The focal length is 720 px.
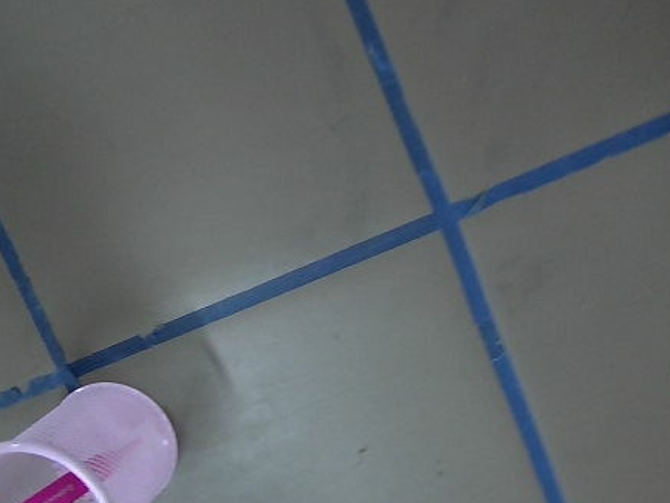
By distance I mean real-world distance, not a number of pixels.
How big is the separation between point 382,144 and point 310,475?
201mm

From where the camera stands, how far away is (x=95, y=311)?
1.407 ft

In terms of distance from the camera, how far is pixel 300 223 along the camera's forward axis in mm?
404

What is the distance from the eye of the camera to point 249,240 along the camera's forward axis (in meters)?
0.410

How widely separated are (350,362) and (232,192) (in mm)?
118

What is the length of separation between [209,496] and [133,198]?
18.8 cm

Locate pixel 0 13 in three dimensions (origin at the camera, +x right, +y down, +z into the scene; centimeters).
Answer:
(-18.7, -13.3, 40.5)

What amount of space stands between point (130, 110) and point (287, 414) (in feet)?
0.644

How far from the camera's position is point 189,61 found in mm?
397

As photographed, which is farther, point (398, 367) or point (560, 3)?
point (398, 367)

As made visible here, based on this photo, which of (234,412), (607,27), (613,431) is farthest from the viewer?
(234,412)

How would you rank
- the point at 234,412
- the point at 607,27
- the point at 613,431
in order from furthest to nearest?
the point at 234,412, the point at 613,431, the point at 607,27

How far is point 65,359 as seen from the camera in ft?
1.432

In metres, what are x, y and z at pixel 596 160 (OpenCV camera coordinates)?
(0.136, -0.047, 0.380)

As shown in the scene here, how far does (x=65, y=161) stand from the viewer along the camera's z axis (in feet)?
1.363

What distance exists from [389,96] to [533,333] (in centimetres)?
15.1

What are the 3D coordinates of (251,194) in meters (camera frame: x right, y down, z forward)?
(-0.047, -0.032, 0.405)

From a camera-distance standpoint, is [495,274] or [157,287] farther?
[157,287]

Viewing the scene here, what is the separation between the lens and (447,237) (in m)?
0.396

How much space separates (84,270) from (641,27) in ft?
1.084

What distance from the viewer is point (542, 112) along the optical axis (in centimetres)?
37.9

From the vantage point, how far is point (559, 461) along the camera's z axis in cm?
40.9

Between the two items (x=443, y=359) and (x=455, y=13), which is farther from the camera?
(x=443, y=359)
